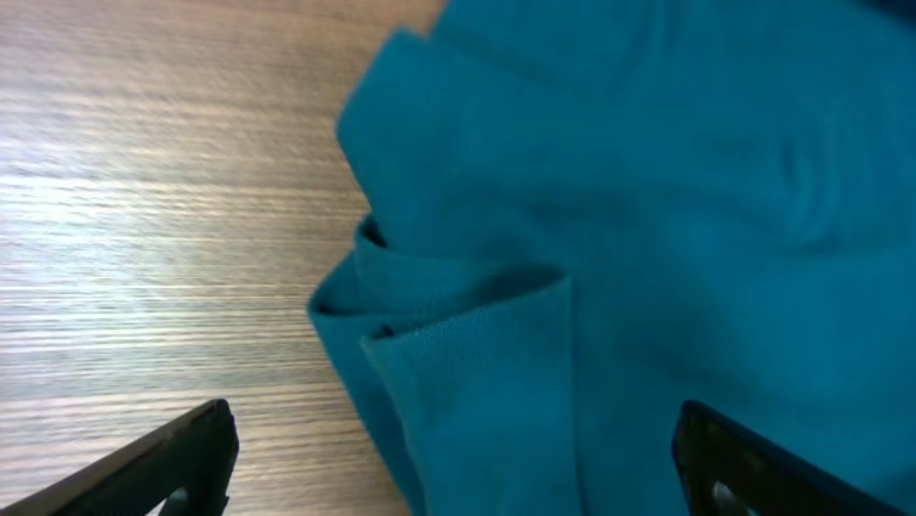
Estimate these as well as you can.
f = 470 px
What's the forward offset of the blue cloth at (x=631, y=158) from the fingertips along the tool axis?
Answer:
12.2cm along the approach axis.
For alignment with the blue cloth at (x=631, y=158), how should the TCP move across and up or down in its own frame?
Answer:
It's 7.3cm to the right and 2.5cm up.
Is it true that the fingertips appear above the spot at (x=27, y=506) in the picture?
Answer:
Yes.
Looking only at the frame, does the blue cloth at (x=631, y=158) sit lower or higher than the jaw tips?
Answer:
In the frame, the blue cloth at (x=631, y=158) appears higher than the jaw tips.
